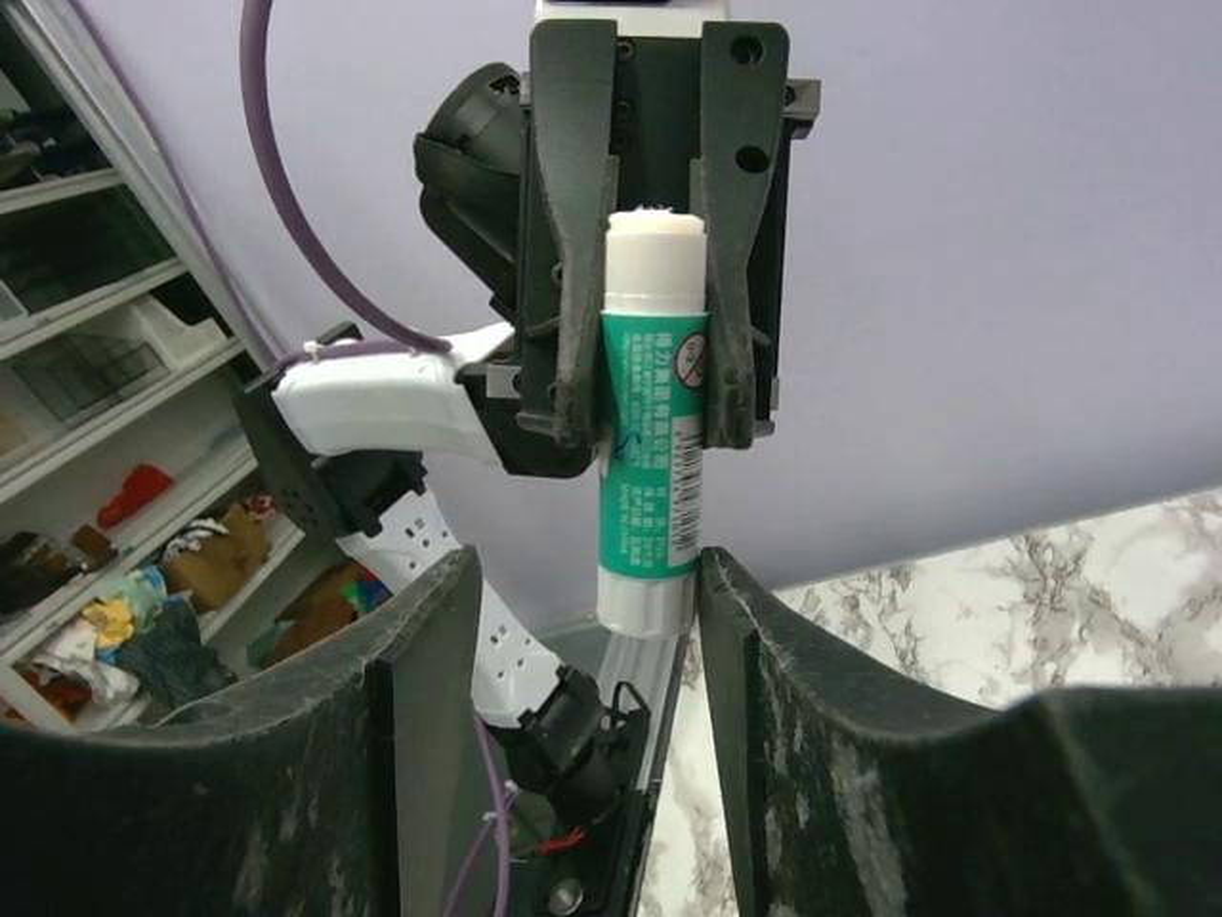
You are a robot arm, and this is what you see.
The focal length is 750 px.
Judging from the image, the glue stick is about 76 mm long.
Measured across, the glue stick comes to 16 mm.
